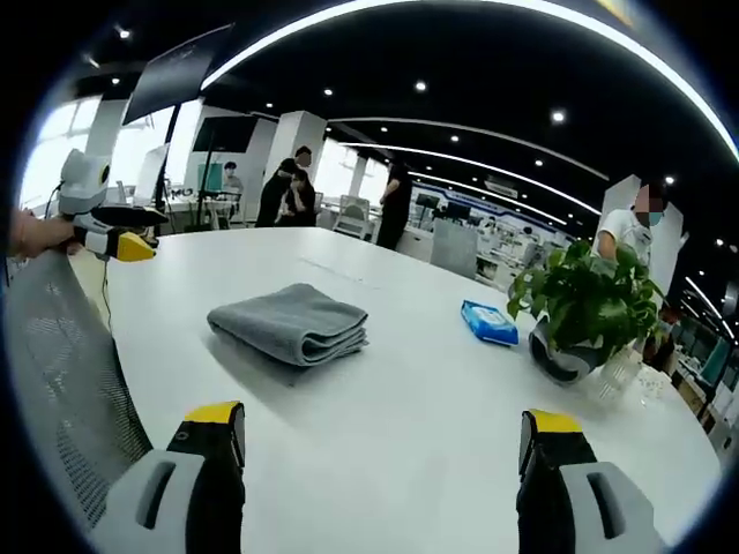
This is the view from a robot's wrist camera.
the spot at pixel <411, 285> camera range - 743 mm.
the spot at pixel <292, 289> camera range - 393 mm.
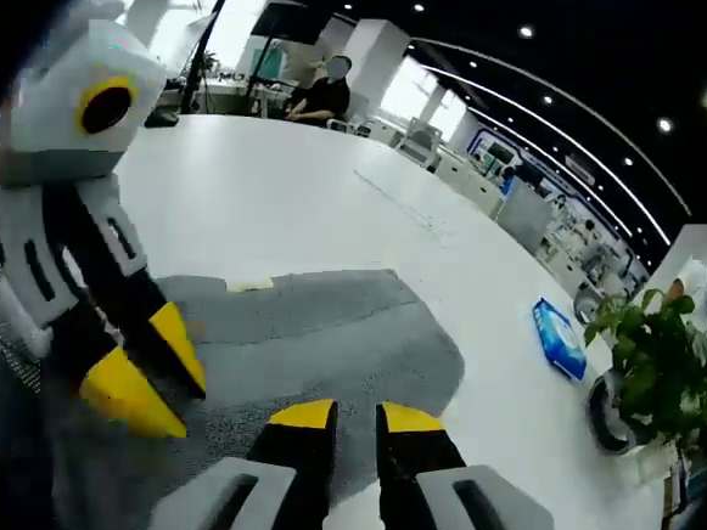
the spot at pixel <235, 124> camera range - 600 mm.
the spot at pixel <561, 328> camera range - 356 mm.
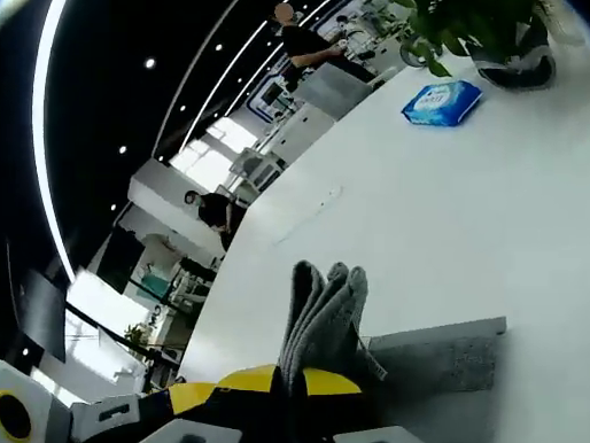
the spot at pixel <309, 305> camera range - 127 mm.
the spot at pixel <149, 214> camera range - 4133 mm.
